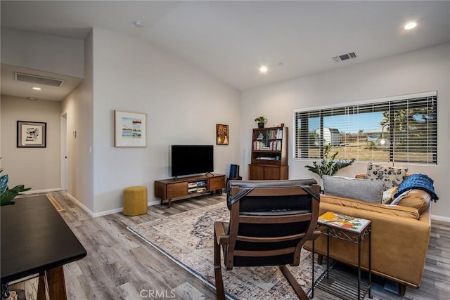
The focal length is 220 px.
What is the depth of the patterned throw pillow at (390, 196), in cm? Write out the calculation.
Edges: (394, 186), (386, 204)
Physical span ≈ 24.2 cm
Apparent span = √((394 − 386)² + (204 − 186)²) = 20 px
Distance from the camera = focal length × physical span ÷ apparent span = 220 × 24.2 ÷ 20 = 266.2 cm
